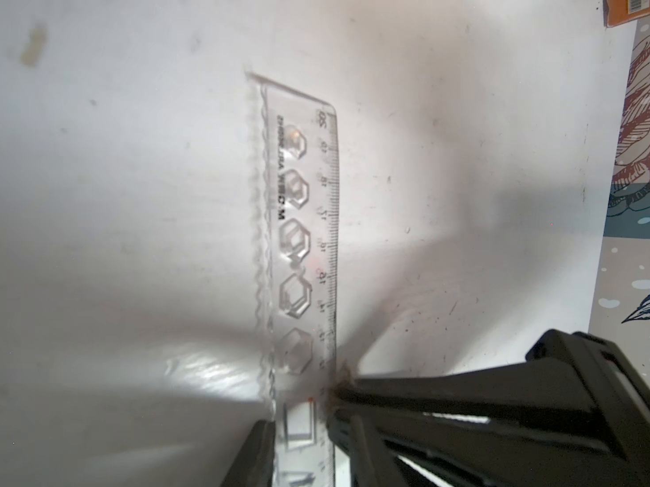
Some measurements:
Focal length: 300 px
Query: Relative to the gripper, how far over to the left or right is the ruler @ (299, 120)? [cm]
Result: left 0.4 centimeters
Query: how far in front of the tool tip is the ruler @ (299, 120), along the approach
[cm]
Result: around 3.3 centimeters
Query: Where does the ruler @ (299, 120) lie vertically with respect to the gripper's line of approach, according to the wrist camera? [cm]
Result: up 8.3 centimeters
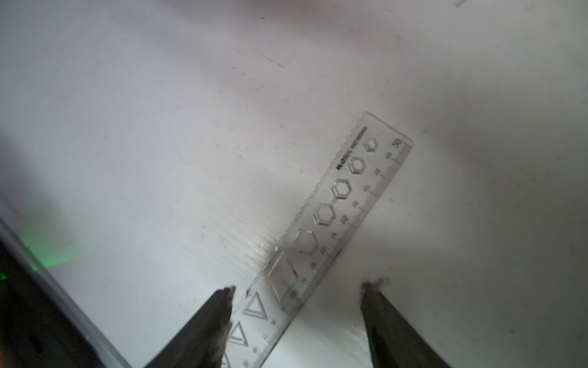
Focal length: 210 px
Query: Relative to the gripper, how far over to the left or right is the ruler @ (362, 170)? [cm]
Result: right 3.6 centimeters
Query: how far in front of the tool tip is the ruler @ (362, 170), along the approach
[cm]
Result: around 4.1 centimeters
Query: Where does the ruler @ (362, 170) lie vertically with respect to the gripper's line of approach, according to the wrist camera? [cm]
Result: up 4.3 centimeters
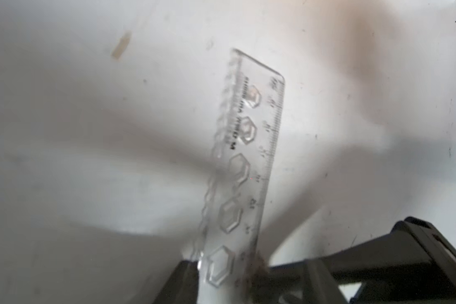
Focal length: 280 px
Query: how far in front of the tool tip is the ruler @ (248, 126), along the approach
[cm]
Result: around 3.5 centimeters
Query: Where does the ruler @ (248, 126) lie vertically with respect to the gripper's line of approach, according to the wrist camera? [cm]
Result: up 3.4 centimeters
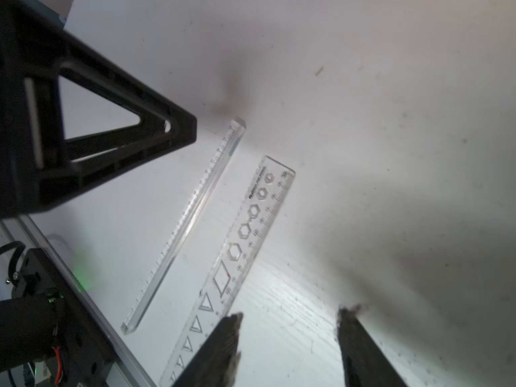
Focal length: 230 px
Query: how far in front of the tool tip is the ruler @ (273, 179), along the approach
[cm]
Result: around 9.9 centimeters
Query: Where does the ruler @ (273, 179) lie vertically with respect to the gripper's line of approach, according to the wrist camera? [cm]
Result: up 2.3 centimeters
